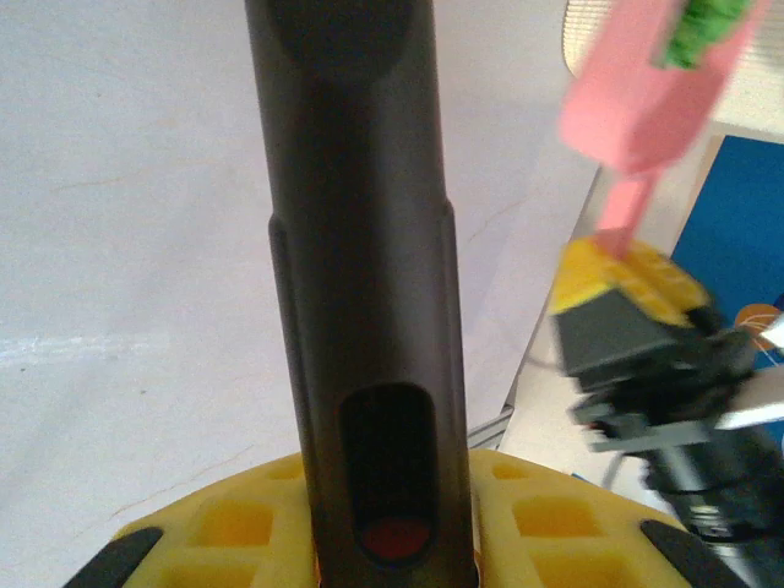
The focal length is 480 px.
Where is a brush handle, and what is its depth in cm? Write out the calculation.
Location: (369, 308)
Edge pixels: (279, 302), (457, 284)
Size in the image = sqrt((457 - 279)**2 + (302 - 284)**2) = 179 px
Real size ~ 2.4 cm
Depth = focal length * real size / size in the image = 480 * 2.4 / 179 = 6.4 cm
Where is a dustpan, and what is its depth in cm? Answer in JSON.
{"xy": [637, 86], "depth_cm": 16.6}
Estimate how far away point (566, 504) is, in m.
0.072
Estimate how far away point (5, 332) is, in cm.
20.0
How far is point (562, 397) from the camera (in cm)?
77.4
